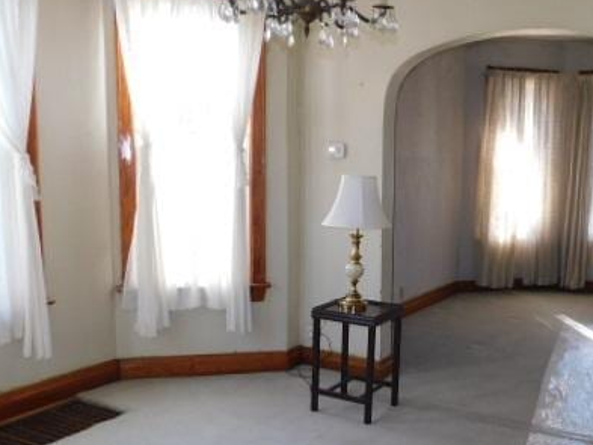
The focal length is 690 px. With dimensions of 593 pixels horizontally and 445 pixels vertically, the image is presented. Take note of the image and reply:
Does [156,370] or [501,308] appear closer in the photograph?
[156,370]

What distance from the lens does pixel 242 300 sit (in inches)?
177

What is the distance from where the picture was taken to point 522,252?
7.65 meters

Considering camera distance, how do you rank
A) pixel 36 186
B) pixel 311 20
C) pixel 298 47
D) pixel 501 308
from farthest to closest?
pixel 501 308
pixel 298 47
pixel 36 186
pixel 311 20

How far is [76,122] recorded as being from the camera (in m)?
4.22

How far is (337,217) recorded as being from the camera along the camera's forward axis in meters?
3.86

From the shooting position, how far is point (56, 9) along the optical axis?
161 inches

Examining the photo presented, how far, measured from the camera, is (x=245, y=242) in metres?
4.51

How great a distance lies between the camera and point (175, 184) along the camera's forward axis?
4.41 meters

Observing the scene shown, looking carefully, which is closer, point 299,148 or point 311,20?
point 311,20

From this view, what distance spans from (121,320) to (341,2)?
274cm

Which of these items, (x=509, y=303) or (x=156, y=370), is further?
(x=509, y=303)

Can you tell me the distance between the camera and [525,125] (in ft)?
24.5

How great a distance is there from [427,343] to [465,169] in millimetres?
2767

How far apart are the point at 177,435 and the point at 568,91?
586 cm

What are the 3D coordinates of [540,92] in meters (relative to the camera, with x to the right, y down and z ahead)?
(2.66, -1.41, 7.46)

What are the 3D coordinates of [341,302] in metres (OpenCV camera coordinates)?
(0.27, 0.47, 4.02)

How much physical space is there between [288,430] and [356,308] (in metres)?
0.78

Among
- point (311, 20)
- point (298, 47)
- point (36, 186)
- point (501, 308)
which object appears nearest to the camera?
point (311, 20)

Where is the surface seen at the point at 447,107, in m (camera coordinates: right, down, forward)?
(1.57, -1.18, 7.16)

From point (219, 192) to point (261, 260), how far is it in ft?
1.75

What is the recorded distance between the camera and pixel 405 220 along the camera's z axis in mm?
6448

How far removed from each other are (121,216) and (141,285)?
46 centimetres
